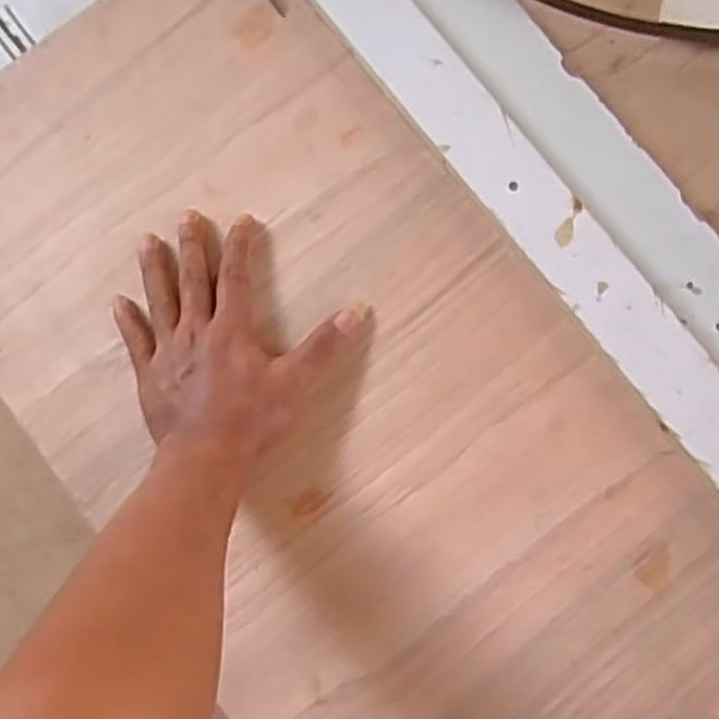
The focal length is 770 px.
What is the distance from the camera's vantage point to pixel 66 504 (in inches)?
22.76

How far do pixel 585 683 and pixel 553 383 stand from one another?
0.204 metres

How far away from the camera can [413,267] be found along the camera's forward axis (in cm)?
55.8

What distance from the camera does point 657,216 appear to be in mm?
522

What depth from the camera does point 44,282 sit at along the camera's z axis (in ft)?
2.005

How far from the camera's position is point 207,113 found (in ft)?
1.974

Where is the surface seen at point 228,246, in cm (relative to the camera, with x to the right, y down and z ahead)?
(-8.9, -7.8, 57.2)

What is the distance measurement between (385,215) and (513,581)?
274 mm

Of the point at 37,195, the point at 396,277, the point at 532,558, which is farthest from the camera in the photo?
the point at 37,195

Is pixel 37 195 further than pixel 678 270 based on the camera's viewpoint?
Yes

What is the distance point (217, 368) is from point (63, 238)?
0.560 ft

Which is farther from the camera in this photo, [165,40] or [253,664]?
[165,40]

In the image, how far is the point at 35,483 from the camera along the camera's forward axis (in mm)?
589

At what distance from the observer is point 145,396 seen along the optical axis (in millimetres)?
557

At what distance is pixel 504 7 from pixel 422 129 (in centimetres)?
11.2

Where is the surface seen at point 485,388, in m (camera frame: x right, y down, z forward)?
(0.090, 0.021, 0.536)

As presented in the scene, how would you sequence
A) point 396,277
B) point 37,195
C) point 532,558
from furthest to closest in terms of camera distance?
point 37,195
point 396,277
point 532,558

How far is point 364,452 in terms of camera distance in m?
0.547

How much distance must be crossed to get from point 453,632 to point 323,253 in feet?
0.929

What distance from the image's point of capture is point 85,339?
0.599 metres

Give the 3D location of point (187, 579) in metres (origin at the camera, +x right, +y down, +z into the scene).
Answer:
(-0.082, 0.109, 0.387)

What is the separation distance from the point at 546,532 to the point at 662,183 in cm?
25.6

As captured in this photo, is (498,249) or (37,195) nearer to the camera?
(498,249)
